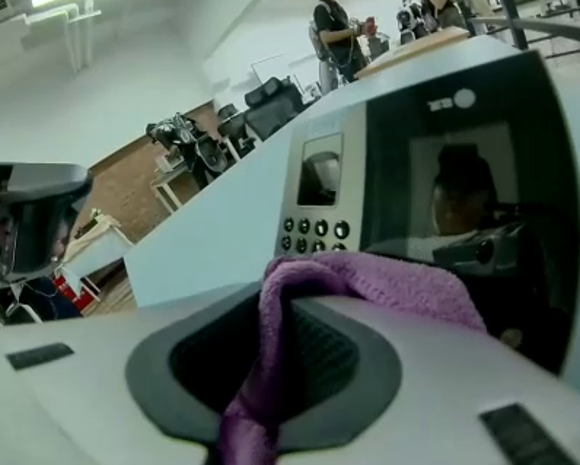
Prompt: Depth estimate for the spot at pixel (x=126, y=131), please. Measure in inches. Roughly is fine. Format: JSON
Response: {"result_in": 98}

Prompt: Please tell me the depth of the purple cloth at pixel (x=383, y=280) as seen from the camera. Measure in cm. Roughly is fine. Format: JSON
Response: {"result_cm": 10}

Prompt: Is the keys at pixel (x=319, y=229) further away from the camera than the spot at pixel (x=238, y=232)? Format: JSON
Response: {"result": false}

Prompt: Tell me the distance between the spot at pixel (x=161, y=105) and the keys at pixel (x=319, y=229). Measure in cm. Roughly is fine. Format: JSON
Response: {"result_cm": 387}

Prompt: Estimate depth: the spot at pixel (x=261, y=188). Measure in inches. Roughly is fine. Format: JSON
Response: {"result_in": 16}

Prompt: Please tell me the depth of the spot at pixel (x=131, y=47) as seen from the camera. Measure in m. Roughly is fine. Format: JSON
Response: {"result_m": 2.16}

